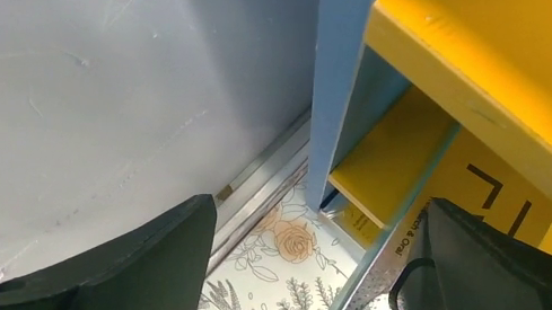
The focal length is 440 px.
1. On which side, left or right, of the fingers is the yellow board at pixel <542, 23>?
Right.
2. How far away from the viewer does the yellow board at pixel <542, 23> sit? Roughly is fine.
70 millimetres.
